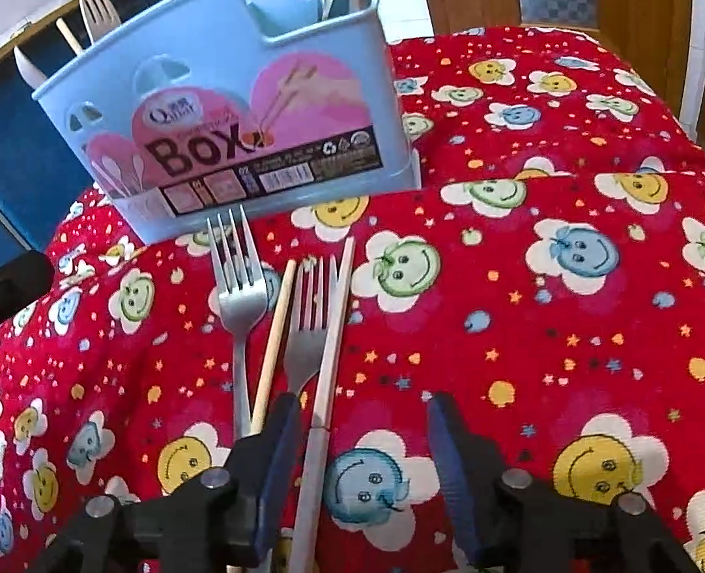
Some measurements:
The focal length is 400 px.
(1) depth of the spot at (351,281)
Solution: 17.0 centimeters, roughly.
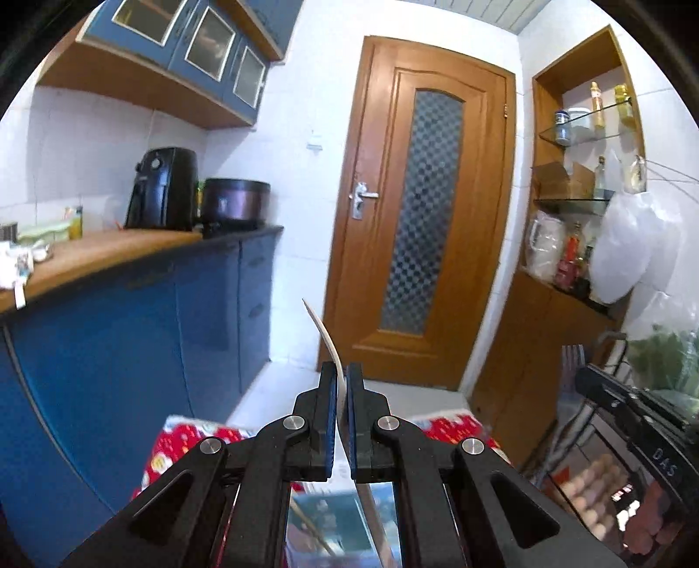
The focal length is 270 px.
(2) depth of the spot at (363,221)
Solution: 123.6 centimeters, roughly.
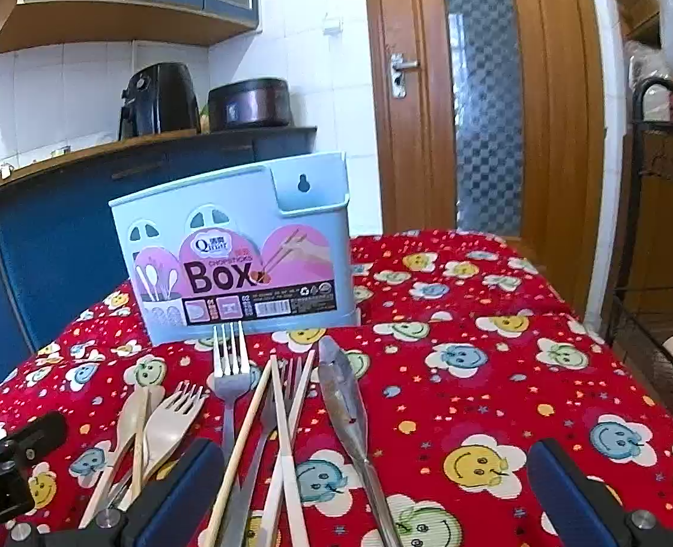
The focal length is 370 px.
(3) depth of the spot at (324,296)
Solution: 27.0 centimeters, roughly.
